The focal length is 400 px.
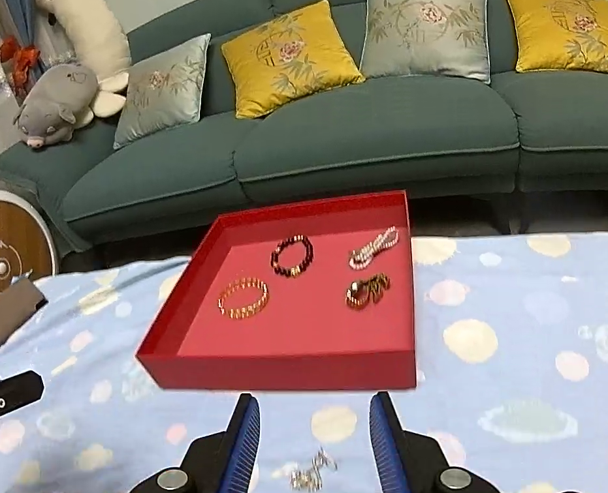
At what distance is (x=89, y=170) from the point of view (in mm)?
1359

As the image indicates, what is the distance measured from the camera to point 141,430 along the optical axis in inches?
12.46

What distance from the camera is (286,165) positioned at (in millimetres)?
976

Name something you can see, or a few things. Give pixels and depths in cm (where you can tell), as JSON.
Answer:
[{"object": "gold bangle", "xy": [244, 297]}, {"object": "dark bead bracelet", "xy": [294, 255]}, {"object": "gold watch", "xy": [367, 289], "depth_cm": 38.3}, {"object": "red tray", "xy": [279, 368], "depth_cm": 29.6}, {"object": "pearl strand", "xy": [373, 247]}]

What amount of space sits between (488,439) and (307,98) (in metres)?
1.128

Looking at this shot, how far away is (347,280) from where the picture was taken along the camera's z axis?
42.2 cm

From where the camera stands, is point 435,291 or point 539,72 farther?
point 539,72

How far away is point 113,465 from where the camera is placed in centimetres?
28.7

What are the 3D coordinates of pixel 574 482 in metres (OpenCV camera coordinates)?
(0.176, 0.146, 0.182)

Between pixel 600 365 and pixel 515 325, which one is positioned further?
pixel 515 325

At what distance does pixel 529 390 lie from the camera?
252 mm

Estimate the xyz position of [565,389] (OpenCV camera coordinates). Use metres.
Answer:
(0.198, 0.102, 0.241)

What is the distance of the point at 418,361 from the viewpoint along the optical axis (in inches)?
12.12

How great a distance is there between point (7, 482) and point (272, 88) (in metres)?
1.217

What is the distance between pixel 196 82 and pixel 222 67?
121 mm

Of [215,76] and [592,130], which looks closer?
[592,130]

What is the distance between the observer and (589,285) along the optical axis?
0.317m

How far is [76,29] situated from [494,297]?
209.5cm
